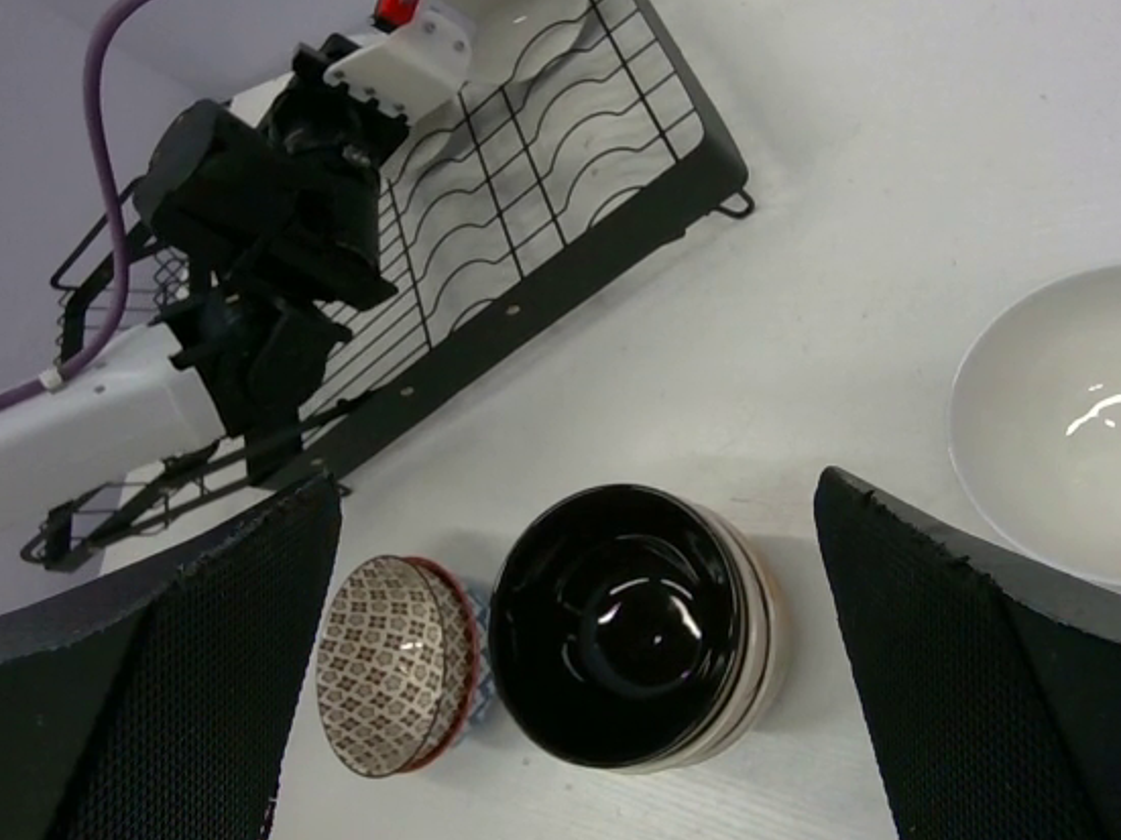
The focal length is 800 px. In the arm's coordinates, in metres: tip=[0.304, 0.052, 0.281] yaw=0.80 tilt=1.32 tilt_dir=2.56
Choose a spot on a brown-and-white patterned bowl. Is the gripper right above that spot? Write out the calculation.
Brown-and-white patterned bowl: at (381, 651)
Going straight down, the gripper lands at: (947, 592)
Offset right in the picture ≈ -0.322 m
Offset up in the picture ≈ -0.019 m
Picture right, in the arm's axes = (cos(yaw), sin(yaw)) = (cos(0.80), sin(0.80)) = (0.697, 0.717)
Picture up, in the arm's axes = (-sin(yaw), cos(yaw)) = (-0.717, 0.697)
Move = offset right · picture right + offset up · picture up = -0.322 · (0.697, 0.717) + (-0.019) · (-0.717, 0.697) = (-0.211, -0.244) m
New position = tip + move = (0.304, 0.052) + (-0.211, -0.244) = (0.093, -0.192) m
Distance to move = √((-0.211)² + (-0.244)²) = 0.323 m
Lined up (within 0.02 m)? 0.323 ≥ 0.02, so no
